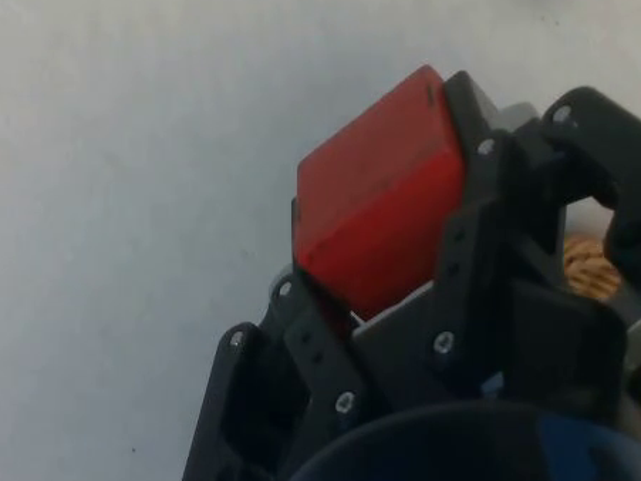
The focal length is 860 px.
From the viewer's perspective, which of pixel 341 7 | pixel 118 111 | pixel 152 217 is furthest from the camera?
pixel 152 217

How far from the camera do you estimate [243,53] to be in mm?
385

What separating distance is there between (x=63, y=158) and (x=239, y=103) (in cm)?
9.2

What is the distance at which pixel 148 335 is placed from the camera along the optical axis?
18.73 inches

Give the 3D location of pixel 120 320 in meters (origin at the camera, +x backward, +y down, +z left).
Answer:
(-0.472, 0.044, 0.110)

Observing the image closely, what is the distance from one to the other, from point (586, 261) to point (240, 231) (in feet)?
0.549

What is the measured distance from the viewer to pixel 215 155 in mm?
413

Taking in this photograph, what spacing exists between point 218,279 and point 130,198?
63mm

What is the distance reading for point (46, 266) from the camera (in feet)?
1.486

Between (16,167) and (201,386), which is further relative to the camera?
(201,386)

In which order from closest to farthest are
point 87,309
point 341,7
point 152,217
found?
point 341,7, point 152,217, point 87,309

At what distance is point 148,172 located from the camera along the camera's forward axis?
1.377ft

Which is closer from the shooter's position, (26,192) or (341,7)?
(341,7)

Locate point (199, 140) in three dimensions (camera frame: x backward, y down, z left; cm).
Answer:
(-40.9, -4.7, 5.7)

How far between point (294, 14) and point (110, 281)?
0.574 feet

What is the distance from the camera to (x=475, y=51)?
38.1 centimetres

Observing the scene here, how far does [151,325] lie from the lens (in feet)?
1.548

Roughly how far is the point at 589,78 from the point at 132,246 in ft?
0.763

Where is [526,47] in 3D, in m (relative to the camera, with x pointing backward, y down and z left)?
(-0.380, -0.082, -0.088)

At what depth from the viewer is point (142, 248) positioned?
1.458ft

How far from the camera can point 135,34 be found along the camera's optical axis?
38.2 centimetres

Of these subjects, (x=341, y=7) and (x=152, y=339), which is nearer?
(x=341, y=7)

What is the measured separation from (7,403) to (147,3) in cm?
26.4
